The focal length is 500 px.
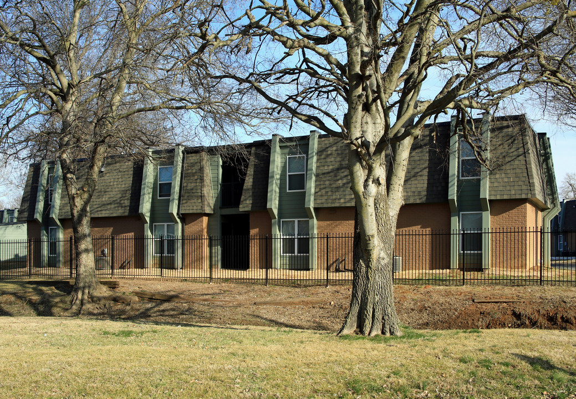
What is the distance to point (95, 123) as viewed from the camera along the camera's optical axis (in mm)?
14125

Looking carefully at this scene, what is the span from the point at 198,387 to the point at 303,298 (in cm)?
903

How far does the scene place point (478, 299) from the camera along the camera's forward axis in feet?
43.2

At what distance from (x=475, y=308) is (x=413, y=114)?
5.53 metres

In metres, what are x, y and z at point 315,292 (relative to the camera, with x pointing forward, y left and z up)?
(16.05, -0.88, -2.95)

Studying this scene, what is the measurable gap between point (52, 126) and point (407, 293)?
11.6 metres

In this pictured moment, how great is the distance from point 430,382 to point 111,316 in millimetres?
11511

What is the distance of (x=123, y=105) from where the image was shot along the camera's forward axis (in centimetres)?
1625

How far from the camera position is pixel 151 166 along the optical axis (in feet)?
81.7

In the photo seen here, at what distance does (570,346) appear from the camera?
27.2 feet

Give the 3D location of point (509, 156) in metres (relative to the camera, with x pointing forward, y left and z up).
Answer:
(18.33, -8.06, 1.56)

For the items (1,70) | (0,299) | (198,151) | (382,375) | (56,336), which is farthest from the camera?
(198,151)

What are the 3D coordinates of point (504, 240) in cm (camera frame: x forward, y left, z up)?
(1852, -796, -150)

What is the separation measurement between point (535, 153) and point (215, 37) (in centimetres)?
1422

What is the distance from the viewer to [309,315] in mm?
14078

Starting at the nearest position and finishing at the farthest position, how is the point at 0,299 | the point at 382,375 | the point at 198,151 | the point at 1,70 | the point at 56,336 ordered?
the point at 382,375 → the point at 56,336 → the point at 1,70 → the point at 0,299 → the point at 198,151

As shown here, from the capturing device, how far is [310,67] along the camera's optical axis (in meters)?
11.0

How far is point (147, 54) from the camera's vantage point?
10.5 meters

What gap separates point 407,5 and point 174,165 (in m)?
16.3

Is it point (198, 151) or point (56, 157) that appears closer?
point (56, 157)

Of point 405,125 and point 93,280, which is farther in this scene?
point 93,280

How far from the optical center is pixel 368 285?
994cm

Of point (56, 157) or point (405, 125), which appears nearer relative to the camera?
point (405, 125)
